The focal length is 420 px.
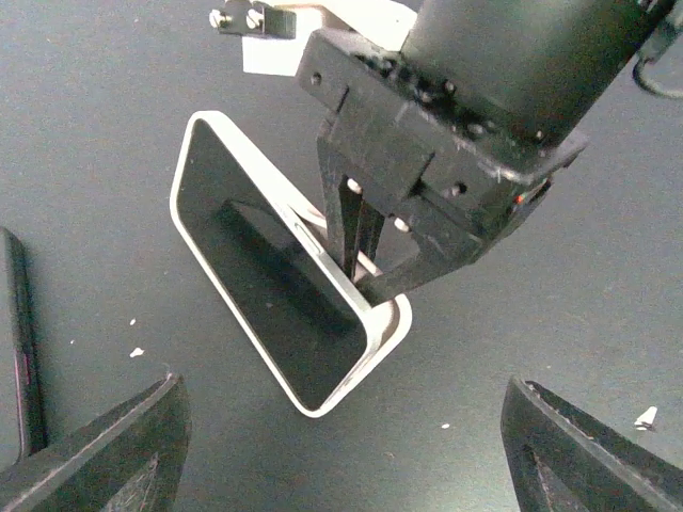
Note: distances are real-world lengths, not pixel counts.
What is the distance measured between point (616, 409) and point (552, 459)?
165 millimetres

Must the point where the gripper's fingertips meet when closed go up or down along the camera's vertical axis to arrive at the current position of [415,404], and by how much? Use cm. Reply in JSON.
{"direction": "down", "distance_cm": 3.7}

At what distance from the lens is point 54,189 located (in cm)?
26.8

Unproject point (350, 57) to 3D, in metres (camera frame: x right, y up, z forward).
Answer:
(0.002, 0.048, 0.099)

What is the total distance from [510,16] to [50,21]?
426mm

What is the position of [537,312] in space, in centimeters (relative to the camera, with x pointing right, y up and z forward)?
(10.5, -2.9, 22.5)

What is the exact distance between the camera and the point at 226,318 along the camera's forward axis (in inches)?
8.82

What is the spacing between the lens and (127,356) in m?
0.214

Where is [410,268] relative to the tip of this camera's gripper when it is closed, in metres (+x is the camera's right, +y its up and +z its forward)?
(0.022, 0.030, 0.046)

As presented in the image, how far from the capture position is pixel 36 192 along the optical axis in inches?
10.53

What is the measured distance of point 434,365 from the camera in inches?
8.31

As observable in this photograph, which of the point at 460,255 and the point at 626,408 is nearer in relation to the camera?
the point at 460,255

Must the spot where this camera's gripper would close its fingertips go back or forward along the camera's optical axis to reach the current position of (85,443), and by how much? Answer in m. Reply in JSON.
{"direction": "back", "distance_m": 0.029}

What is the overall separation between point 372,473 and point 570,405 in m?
0.132

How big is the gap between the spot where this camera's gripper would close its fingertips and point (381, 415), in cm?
11.3

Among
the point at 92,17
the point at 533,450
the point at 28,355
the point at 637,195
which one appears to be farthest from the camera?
the point at 92,17

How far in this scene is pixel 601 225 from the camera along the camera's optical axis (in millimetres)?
254

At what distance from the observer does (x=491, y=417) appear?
0.198 meters

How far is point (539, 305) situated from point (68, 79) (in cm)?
37.4

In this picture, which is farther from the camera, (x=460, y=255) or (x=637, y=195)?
(x=637, y=195)

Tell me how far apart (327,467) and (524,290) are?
0.139 m

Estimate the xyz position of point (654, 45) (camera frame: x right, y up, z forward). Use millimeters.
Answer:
(75, 51, 100)

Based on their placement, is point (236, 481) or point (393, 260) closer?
point (236, 481)

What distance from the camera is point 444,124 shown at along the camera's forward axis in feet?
0.304

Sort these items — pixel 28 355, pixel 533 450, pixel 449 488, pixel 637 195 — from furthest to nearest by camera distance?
pixel 637 195, pixel 28 355, pixel 449 488, pixel 533 450

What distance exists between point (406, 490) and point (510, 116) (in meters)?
0.159

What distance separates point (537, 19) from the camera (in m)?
0.092
